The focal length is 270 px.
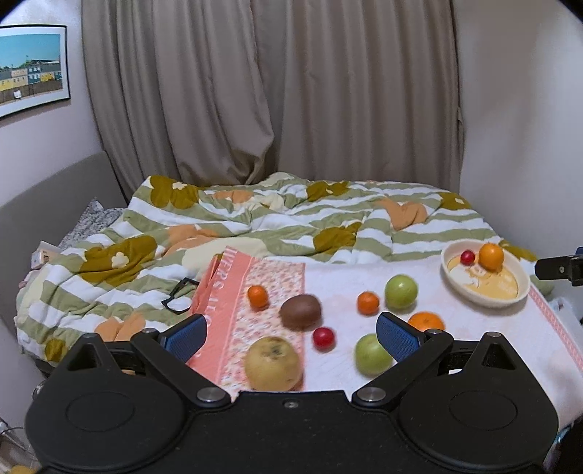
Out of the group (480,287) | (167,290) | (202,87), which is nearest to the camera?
(480,287)

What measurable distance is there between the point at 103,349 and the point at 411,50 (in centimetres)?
171.1

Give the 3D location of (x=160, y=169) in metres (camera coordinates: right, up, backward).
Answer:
(-0.787, 0.512, -1.445)

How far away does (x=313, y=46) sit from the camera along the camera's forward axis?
112.8 centimetres

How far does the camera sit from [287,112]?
1.317m

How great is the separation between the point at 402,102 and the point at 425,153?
0.355 m

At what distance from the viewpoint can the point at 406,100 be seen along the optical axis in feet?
4.118

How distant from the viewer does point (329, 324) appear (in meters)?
0.400

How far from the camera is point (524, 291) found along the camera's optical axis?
356 millimetres

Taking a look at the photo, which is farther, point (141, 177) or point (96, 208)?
point (141, 177)

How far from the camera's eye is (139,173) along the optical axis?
146.4cm

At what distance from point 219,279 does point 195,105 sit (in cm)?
115.6

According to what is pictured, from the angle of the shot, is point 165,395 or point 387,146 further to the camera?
point 387,146

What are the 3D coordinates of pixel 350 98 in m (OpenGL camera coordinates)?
(0.319, 0.854, -1.289)

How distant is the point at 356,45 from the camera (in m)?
1.090

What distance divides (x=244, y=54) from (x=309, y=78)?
378 mm

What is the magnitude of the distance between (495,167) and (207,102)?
1501mm

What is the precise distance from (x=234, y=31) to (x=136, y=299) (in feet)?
4.272

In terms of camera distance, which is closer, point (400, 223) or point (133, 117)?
point (400, 223)

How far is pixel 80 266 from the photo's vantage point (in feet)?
2.427

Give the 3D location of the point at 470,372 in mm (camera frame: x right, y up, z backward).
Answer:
(52, -35, -62)

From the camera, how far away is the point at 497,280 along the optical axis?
0.424 m

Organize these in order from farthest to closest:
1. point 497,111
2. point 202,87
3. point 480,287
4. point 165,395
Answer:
point 202,87 → point 497,111 → point 480,287 → point 165,395
